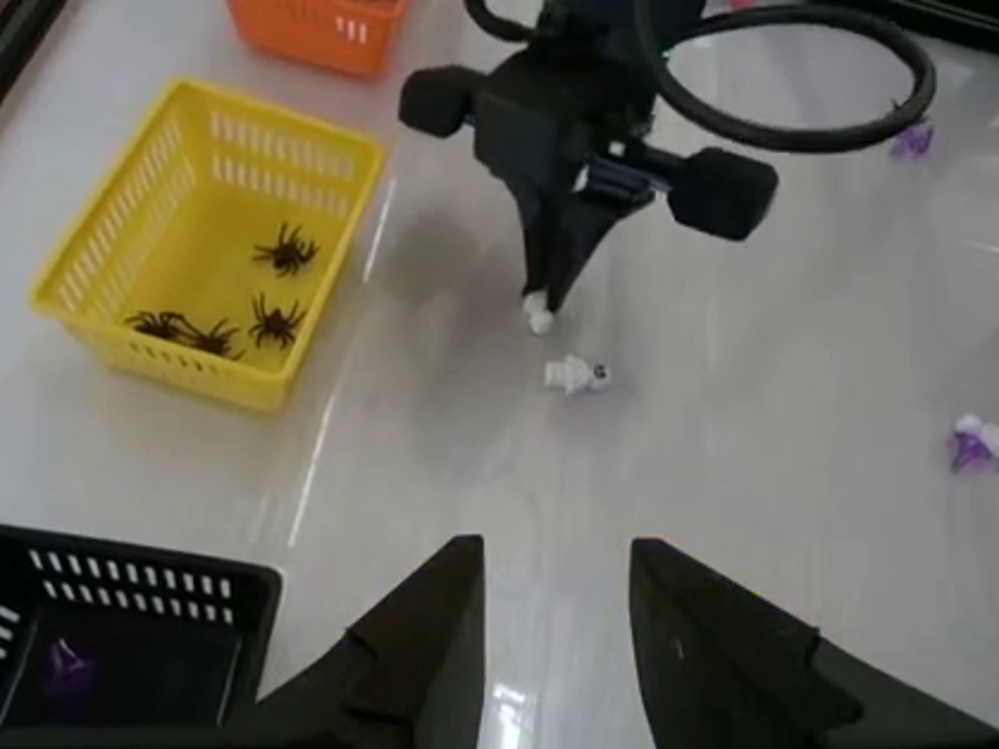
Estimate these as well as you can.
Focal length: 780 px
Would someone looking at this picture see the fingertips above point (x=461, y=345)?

No.

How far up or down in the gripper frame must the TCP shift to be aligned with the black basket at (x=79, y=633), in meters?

It's 0.121 m down.

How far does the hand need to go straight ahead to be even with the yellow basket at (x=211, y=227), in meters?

0.322 m from the fingertips.

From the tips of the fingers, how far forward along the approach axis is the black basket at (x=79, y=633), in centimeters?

Looks like 16.2 cm.

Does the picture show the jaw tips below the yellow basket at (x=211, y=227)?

Yes.

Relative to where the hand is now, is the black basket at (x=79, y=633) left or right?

Hmm, left.

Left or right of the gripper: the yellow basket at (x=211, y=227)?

Pretty sure it's left.

